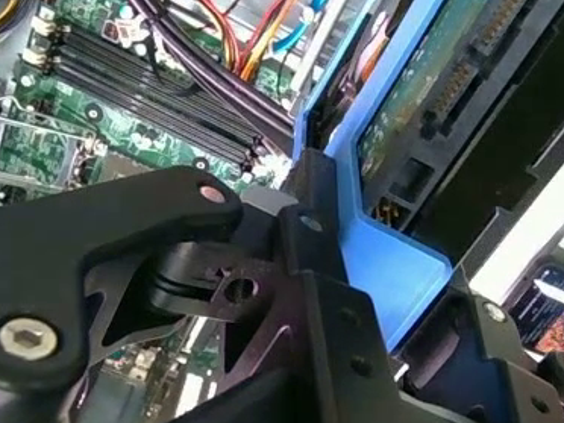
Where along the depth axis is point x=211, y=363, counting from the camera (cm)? 48.8 centimeters
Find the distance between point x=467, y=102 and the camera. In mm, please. 122 millimeters
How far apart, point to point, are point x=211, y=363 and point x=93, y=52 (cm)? 25.2 centimeters
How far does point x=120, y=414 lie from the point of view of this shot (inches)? 16.5 inches
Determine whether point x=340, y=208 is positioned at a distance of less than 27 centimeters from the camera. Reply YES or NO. YES
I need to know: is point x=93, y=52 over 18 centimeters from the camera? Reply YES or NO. YES
